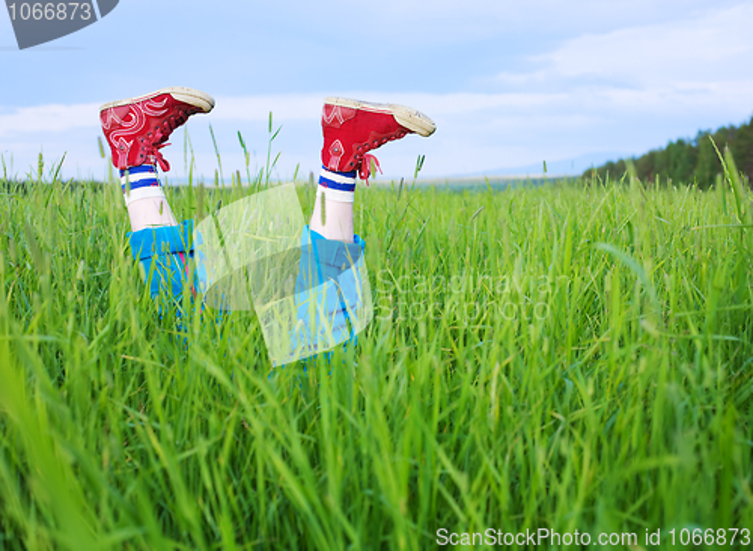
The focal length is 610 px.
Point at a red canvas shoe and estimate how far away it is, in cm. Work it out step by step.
Position in the image: (148, 124)
Opposite edges: (110, 146), (207, 94)
Apparent span = sqrt((207 - 110)^2 + (146 - 94)^2) = 110 px
Real span ≈ 24.2 cm
Depth = focal length * real span / apparent span = 610 * 24.2 / 110 = 134.2 cm
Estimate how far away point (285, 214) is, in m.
1.256
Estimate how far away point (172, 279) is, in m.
1.127
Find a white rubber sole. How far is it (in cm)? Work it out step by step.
Position in the image: (176, 94)
Opposite edges: (100, 107), (211, 97)
Apparent span = sqrt((211 - 100)^2 + (107 - 97)^2) = 111 px
Real span ≈ 24.3 cm
Depth = focal length * real span / apparent span = 610 * 24.3 / 111 = 133.5 cm
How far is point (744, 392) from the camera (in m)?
0.859
